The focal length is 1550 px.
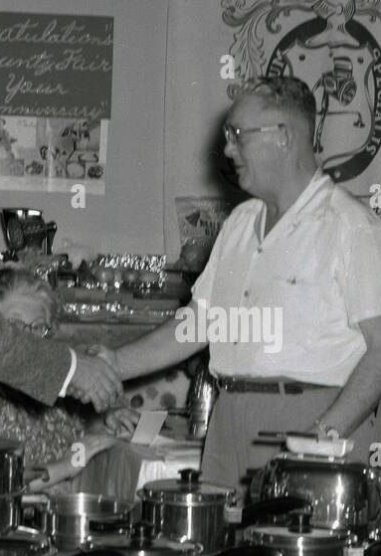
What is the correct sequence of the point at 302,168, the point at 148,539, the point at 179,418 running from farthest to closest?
1. the point at 179,418
2. the point at 302,168
3. the point at 148,539

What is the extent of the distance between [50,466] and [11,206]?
2665 millimetres

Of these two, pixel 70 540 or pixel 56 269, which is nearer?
pixel 70 540

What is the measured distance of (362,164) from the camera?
640cm

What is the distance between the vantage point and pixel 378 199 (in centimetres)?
639

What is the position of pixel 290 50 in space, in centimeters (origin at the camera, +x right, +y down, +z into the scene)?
(41, -93, 639)

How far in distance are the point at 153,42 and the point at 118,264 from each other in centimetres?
94

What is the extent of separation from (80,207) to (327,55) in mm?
1201

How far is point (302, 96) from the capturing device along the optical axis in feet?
12.4

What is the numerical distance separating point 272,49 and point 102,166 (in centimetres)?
84

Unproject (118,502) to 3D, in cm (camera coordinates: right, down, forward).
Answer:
(-14, 42, 292)

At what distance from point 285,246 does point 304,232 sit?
0.06m

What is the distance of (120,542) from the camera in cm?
263

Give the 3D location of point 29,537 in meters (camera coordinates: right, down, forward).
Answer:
(-0.26, 0.42, 2.49)

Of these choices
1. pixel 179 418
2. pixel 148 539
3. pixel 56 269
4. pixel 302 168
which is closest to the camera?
pixel 148 539

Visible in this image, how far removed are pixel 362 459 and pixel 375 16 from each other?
314 cm

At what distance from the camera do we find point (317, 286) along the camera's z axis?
3743 mm

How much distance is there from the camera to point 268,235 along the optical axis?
387 cm

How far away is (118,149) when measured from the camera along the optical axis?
6373 millimetres

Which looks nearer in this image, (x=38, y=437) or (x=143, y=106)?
(x=38, y=437)

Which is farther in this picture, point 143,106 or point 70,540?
point 143,106

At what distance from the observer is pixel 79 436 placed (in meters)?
4.17

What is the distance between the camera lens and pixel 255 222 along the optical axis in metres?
3.97
